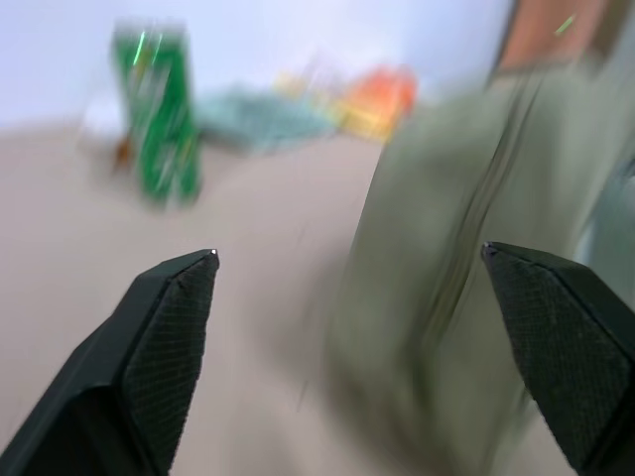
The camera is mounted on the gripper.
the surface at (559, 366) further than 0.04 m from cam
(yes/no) yes
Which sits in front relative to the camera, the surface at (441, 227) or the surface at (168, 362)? The surface at (168, 362) is closest.
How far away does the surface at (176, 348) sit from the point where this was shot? Estimated at 0.075 m.
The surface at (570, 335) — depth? Somewhere near 0.070 m.
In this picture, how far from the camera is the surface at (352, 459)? Estimated at 0.170 m.
